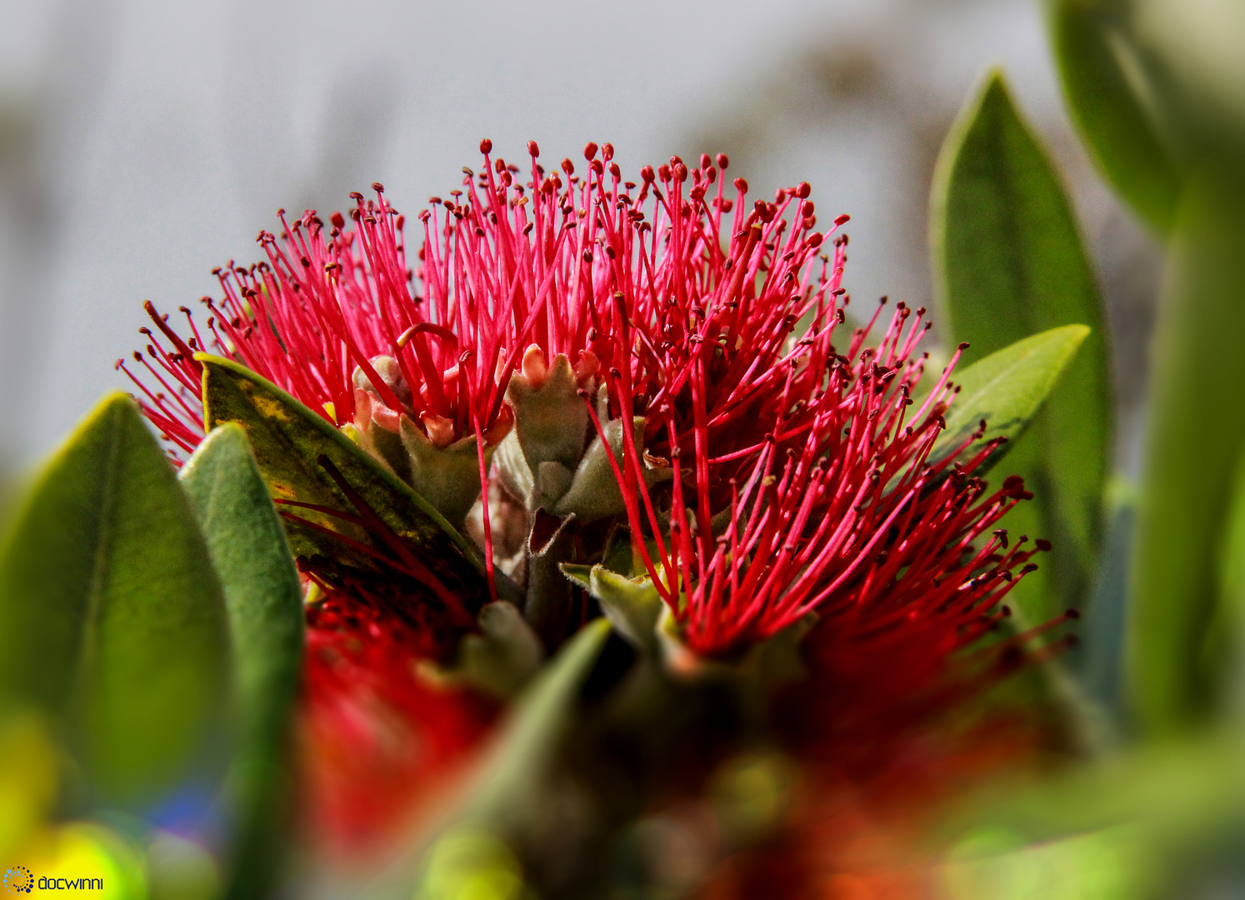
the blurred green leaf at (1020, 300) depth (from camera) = 16.1 cm
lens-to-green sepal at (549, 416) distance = 13.7 cm
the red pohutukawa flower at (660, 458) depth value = 13.8 cm
